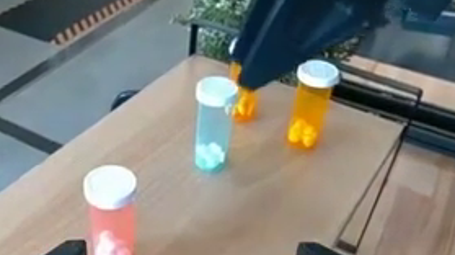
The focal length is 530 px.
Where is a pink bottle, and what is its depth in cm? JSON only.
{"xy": [111, 178], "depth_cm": 26.9}
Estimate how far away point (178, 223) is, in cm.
33.2
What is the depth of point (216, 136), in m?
0.346
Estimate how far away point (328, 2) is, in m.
0.257
